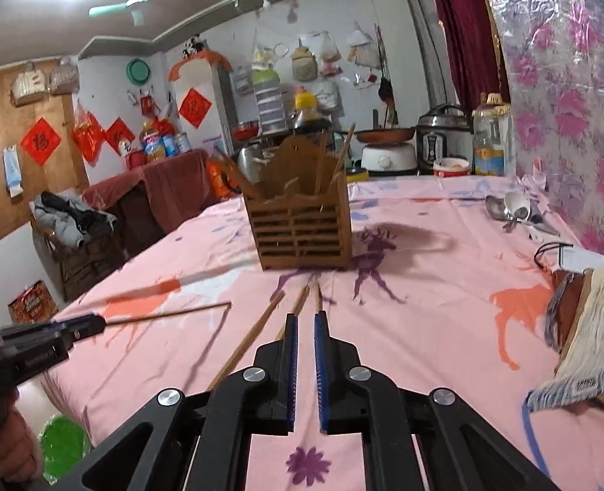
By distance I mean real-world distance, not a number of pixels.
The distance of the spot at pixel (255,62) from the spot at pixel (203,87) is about 0.6 metres.
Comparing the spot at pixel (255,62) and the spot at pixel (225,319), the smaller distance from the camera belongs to the spot at pixel (225,319).
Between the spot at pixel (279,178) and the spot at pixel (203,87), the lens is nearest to the spot at pixel (279,178).
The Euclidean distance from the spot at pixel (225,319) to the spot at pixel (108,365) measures 0.2 metres.
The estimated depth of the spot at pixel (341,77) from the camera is 2.2 metres.
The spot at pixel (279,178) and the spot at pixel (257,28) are 2.8 metres apart.
